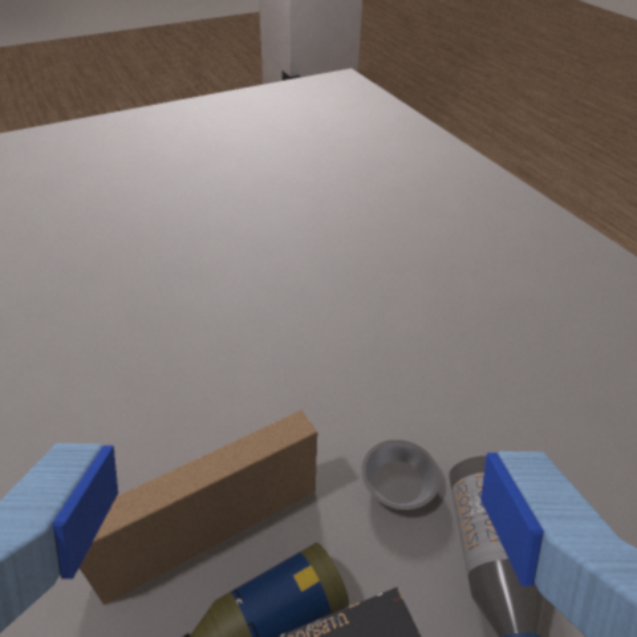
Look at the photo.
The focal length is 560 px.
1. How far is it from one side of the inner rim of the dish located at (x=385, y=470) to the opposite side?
61 millimetres
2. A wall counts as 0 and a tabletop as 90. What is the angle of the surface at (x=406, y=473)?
89°
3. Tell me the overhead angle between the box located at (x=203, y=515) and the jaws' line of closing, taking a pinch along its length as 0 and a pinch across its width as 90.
31°
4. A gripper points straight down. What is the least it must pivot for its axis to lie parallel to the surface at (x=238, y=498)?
0°
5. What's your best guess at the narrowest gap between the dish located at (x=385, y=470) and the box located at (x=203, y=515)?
40 millimetres
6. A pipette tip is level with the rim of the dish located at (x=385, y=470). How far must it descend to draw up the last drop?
15 millimetres
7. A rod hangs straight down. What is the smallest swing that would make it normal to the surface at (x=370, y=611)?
0°
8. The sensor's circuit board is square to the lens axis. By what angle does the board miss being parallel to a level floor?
46°
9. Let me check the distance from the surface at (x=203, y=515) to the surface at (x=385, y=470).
170 millimetres
